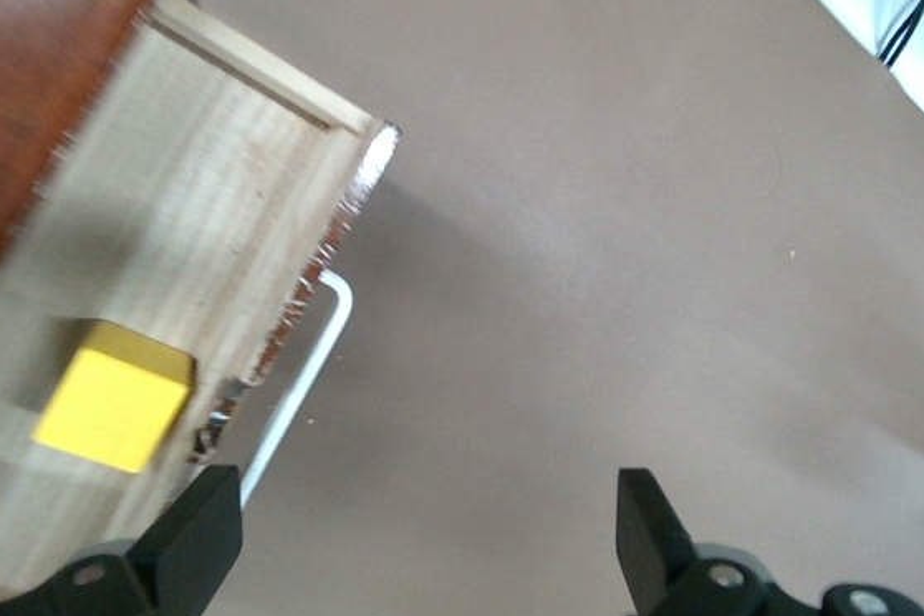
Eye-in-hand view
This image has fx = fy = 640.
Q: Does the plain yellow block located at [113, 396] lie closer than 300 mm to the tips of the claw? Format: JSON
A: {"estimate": true}
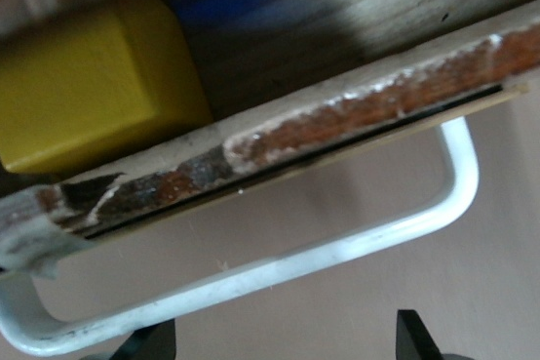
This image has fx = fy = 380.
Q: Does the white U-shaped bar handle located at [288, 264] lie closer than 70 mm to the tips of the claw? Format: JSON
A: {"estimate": true}
